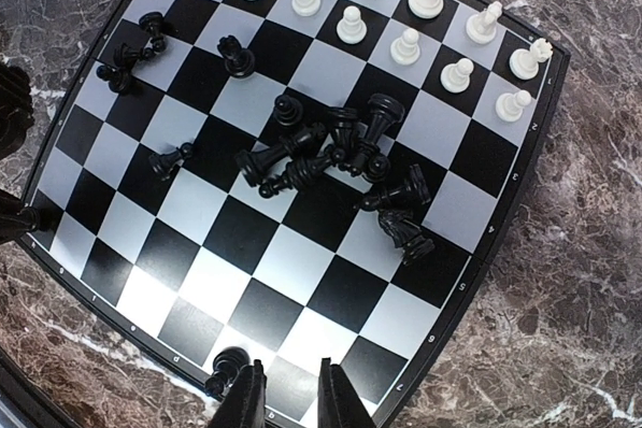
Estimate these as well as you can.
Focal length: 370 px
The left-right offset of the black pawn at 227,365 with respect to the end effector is thirty-three millimetres left.
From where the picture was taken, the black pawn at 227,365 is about one hundred seventy-seven millimetres away.
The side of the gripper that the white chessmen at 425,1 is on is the right.
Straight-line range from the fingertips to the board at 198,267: one hundred eleven millimetres.
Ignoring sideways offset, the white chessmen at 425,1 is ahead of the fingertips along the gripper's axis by one hundred thirty-eight millimetres.
